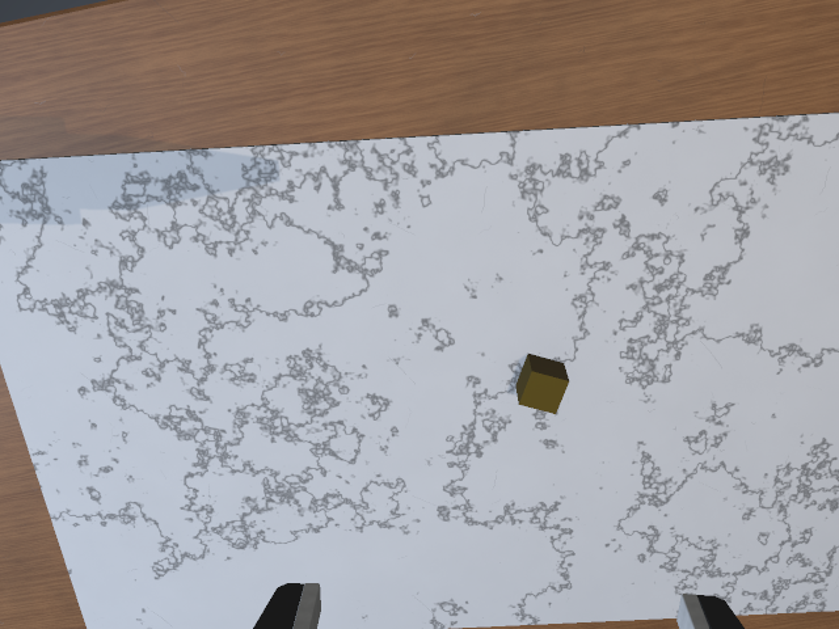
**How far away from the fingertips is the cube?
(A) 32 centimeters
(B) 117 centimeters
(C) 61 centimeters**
A

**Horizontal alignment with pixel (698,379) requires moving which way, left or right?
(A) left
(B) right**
B

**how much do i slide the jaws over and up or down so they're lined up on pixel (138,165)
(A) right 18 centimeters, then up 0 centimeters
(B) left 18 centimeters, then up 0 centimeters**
B

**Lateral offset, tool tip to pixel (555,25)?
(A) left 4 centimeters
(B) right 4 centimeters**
B

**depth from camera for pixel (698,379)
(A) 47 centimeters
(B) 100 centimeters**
A

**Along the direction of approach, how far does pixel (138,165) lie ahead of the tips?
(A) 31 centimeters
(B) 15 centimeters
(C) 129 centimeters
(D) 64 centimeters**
A

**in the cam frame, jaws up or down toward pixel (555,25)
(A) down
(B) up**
B

